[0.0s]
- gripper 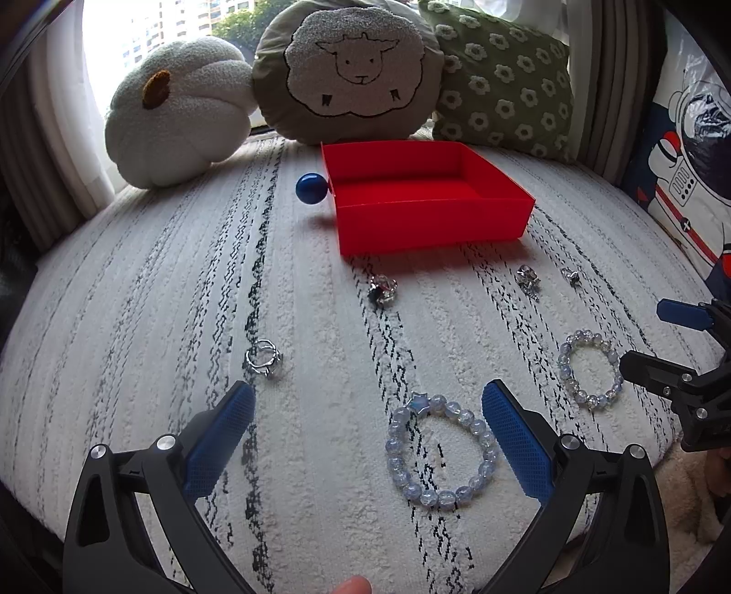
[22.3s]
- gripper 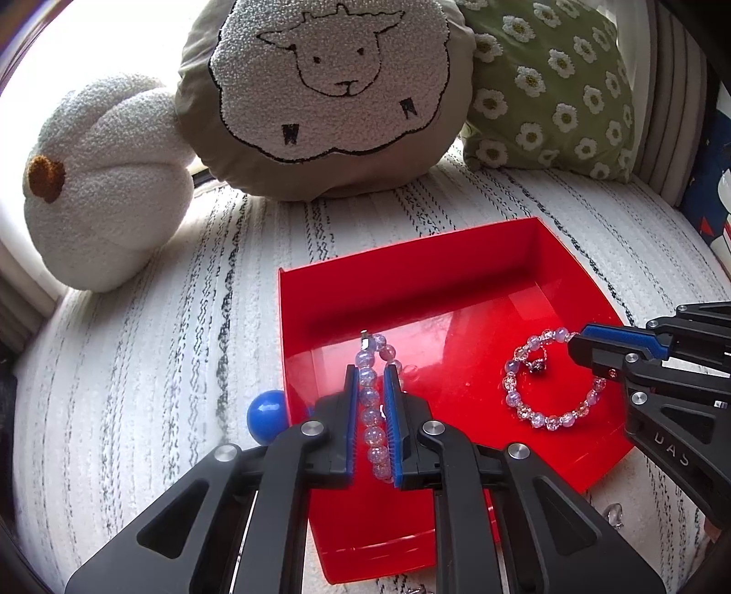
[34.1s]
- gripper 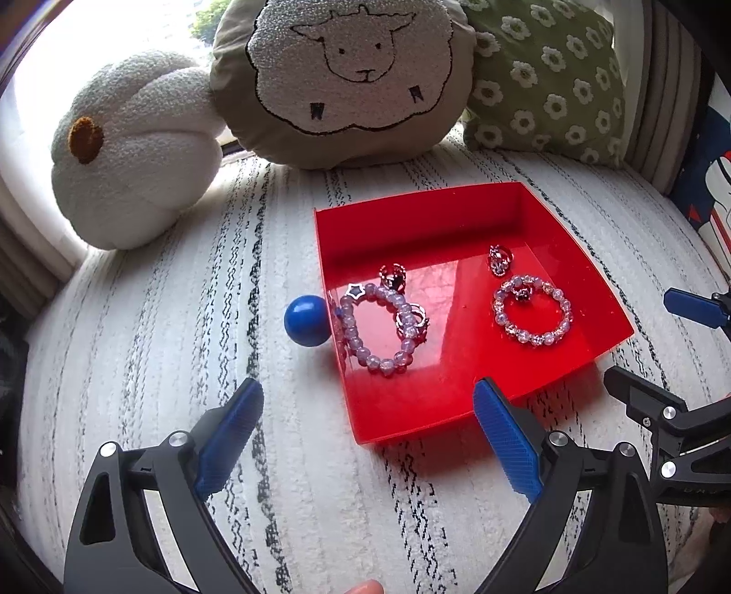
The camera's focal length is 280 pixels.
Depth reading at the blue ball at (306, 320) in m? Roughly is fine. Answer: 0.17 metres
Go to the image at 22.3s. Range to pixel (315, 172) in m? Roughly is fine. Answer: 0.27 metres
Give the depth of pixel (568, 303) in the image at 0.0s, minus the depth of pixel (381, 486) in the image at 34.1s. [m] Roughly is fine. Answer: 0.06 metres
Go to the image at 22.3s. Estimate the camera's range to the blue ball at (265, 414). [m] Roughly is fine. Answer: 0.13 metres
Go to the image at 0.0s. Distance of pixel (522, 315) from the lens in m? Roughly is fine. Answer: 0.21 metres
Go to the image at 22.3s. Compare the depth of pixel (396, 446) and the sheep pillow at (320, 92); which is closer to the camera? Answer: pixel (396, 446)
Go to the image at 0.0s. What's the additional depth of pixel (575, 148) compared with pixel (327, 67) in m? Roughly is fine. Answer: 0.16 metres
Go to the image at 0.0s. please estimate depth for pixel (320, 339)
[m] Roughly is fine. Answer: 0.20 metres
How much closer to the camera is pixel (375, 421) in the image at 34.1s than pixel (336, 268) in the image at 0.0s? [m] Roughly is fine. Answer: 0.07 metres
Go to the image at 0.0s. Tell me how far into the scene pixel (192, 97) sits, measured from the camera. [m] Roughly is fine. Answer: 0.31 metres
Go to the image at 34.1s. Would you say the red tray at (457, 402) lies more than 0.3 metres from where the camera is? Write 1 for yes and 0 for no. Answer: 0
